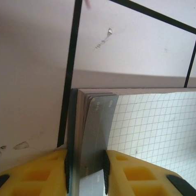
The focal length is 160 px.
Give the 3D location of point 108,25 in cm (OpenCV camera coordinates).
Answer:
(0.5, -3.9, 8.8)

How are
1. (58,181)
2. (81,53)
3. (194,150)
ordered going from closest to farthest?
(58,181), (81,53), (194,150)

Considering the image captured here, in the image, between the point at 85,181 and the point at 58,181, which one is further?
the point at 85,181

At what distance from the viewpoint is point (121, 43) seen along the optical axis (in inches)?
3.73

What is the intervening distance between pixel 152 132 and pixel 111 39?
69 millimetres

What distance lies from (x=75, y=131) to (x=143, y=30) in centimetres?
7.3

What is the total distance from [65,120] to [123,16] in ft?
0.217

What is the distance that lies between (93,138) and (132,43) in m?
0.060

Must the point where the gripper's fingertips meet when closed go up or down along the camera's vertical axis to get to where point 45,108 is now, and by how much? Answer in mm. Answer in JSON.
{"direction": "up", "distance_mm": 29}

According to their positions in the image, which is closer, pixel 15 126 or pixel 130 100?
pixel 15 126

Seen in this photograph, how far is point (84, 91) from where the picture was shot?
8.5 cm

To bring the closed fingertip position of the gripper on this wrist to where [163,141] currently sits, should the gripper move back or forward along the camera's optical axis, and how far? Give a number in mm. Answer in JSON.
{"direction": "forward", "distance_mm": 32}

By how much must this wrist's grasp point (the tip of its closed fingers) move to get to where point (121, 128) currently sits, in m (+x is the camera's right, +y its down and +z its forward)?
(0.021, -0.016, 0.006)

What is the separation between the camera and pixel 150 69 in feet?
0.364

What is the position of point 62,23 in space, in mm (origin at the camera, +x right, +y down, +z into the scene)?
(-17, -36, 75)

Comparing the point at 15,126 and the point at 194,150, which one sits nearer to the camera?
the point at 15,126

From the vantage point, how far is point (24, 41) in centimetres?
6.9

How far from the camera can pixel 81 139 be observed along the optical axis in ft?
0.274

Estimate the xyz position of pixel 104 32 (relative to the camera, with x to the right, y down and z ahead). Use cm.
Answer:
(0.4, -3.5, 8.8)

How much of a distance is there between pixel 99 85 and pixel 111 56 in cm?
1.7

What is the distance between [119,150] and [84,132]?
0.111ft

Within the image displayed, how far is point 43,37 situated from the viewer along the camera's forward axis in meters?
0.072

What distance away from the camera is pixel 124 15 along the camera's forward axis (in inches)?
3.60

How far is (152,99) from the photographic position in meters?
0.105

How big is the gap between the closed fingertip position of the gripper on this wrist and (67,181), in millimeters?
19

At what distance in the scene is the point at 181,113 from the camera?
0.126m

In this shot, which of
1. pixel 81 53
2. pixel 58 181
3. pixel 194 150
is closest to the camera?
pixel 58 181
